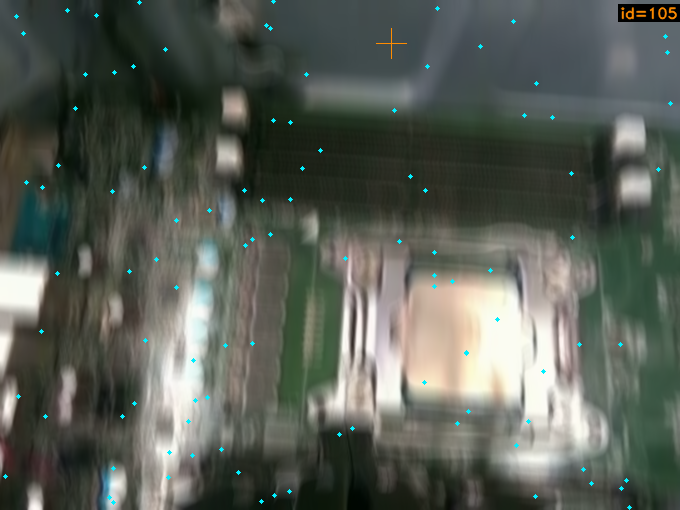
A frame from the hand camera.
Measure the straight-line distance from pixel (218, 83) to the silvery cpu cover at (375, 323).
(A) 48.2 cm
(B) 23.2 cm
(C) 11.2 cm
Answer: C
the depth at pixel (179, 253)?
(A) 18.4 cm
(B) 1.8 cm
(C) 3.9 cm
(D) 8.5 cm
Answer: A
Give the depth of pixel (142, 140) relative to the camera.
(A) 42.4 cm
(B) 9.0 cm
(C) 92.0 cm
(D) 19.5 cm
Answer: D
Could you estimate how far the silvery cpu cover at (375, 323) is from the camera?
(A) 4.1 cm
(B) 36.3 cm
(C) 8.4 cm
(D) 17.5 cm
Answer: D
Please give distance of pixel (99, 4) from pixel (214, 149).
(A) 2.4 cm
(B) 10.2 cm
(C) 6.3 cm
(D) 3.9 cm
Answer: C
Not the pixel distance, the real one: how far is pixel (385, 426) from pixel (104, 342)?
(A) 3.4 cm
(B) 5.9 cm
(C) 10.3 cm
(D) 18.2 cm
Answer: C
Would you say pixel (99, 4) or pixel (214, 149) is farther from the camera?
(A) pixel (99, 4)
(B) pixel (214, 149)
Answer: B
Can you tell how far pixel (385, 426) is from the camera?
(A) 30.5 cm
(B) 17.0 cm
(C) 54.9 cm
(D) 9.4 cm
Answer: B
